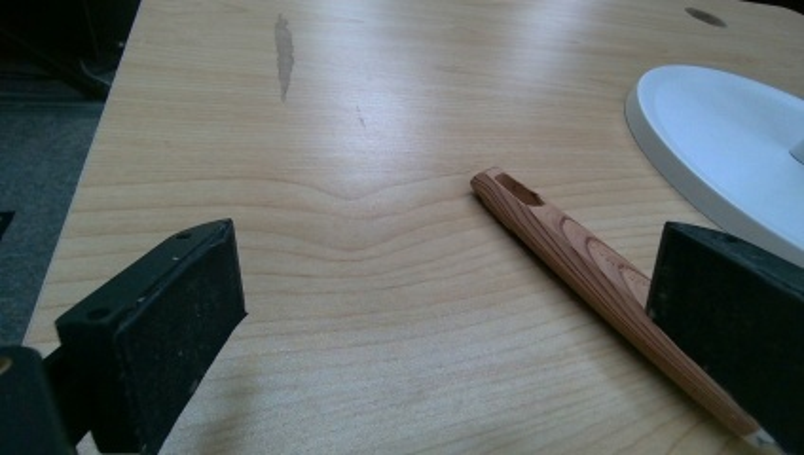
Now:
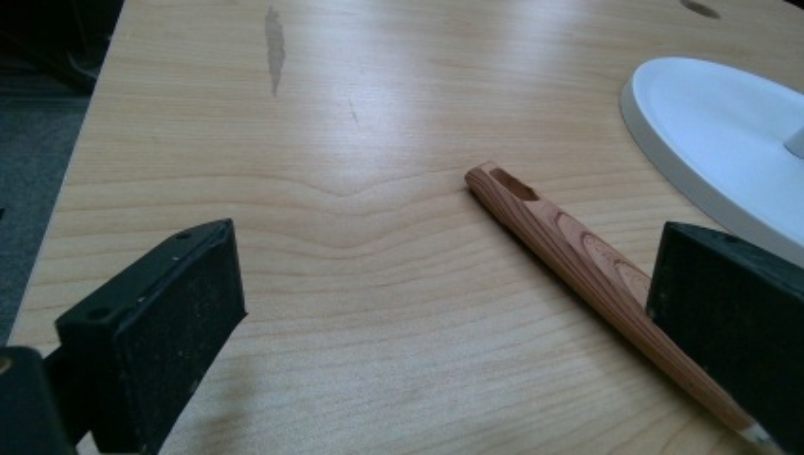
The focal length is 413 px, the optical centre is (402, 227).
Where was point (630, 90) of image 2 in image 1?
[635, 97]
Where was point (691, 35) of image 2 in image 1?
[696, 43]
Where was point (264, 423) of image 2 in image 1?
[272, 421]
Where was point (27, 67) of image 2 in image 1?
[40, 72]
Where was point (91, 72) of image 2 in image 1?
[102, 78]
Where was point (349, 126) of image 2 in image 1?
[357, 131]
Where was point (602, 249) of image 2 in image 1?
[606, 254]
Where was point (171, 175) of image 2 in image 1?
[183, 178]
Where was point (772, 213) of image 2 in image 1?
[778, 220]
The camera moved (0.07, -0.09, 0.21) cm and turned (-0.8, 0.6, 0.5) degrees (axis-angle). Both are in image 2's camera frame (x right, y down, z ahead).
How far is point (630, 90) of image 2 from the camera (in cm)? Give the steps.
Match in image 1: (635, 97)
Lens distortion: small
Corrected for the turn = (635, 97) rotated by (0.8, -0.6, -0.5) degrees = (629, 89)
Parallax in x = 629 - 630 = -1 px, too small to triangulate
Depth by eye: about 25.3 cm
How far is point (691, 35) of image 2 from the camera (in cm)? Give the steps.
Match in image 1: (696, 43)
Lens distortion: small
Corrected for the turn = (696, 43) rotated by (0.8, -0.6, -0.5) degrees = (690, 35)
Parallax in x = 690 - 691 = -1 px, too small to triangulate
Depth by eye: about 38.8 cm
